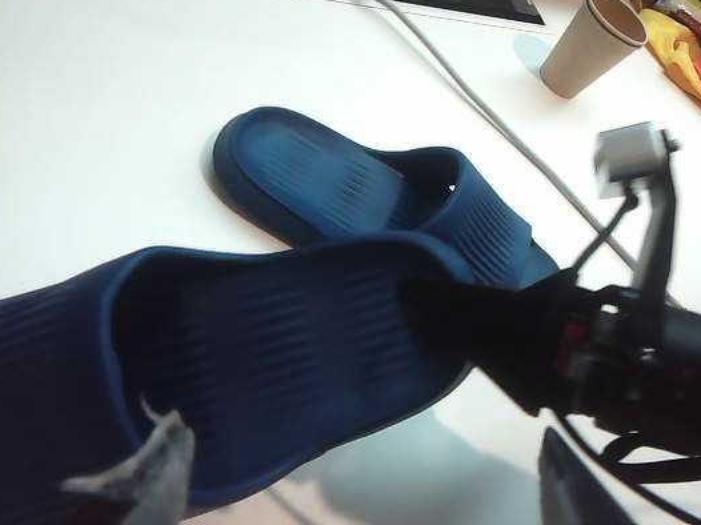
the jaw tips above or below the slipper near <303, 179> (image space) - below
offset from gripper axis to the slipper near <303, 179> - left 2.9 inches, down 4.2 inches
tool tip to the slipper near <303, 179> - 13.2 inches
